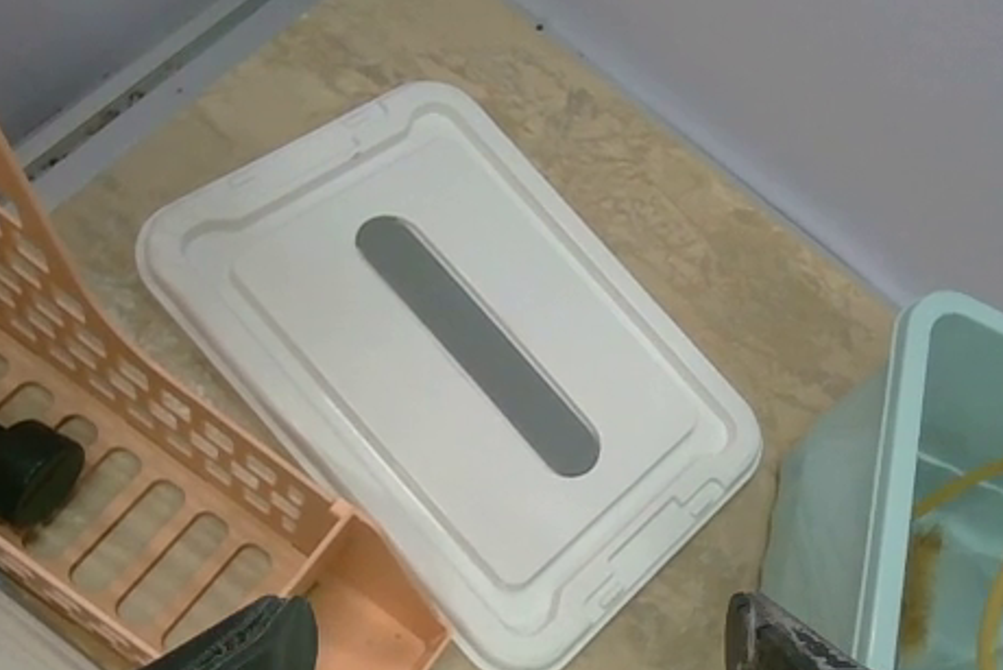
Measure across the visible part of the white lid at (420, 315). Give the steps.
Actual span ≈ 28.9 cm
Opposite edges: (277, 152), (649, 577)
Span in pixels = √((649 - 277)² + (577 - 152)²) = 565 px
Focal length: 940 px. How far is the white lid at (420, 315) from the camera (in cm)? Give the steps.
Depth = focal length × actual span / span in pixels = 940 × 28.9 / 565 = 48.1 cm
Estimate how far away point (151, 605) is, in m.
0.395
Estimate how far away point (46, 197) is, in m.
0.456
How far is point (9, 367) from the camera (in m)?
0.405
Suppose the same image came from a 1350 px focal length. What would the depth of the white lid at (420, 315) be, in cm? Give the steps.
Depth = focal length × actual span / span in pixels = 1350 × 28.9 / 565 = 69.1 cm
